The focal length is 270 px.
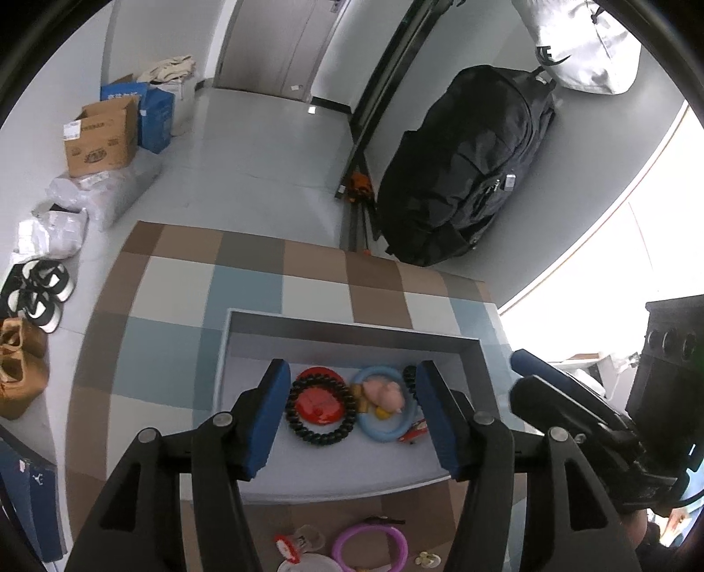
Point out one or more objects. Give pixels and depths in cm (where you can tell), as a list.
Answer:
- purple ring (370, 548)
- black bead bracelet (319, 412)
- blue ring (362, 424)
- grey box (352, 328): 16.1 cm
- black bag (467, 167): 36.5 cm

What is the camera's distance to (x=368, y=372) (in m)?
0.20

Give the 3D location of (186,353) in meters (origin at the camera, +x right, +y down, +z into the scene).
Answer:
(-0.117, 0.038, 0.164)

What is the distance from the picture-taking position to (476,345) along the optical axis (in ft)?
0.64

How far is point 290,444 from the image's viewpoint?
6.25 inches

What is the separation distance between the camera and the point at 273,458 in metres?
0.15

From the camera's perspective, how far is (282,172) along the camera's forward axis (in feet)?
3.52

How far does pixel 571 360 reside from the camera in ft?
3.19

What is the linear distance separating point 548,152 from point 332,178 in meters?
1.00

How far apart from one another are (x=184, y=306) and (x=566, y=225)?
49.7 centimetres

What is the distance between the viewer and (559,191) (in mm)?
318

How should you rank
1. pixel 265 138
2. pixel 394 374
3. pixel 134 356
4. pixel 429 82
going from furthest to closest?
pixel 265 138 → pixel 429 82 → pixel 394 374 → pixel 134 356

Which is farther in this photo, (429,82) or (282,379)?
(429,82)

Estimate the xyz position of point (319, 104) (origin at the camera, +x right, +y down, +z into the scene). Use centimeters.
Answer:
(-26.9, -164.5, 184.7)

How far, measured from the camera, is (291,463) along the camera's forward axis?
151 millimetres

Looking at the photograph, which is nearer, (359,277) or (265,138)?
(359,277)

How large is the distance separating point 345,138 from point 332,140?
5.64 inches

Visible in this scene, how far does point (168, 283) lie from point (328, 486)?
0.643 ft
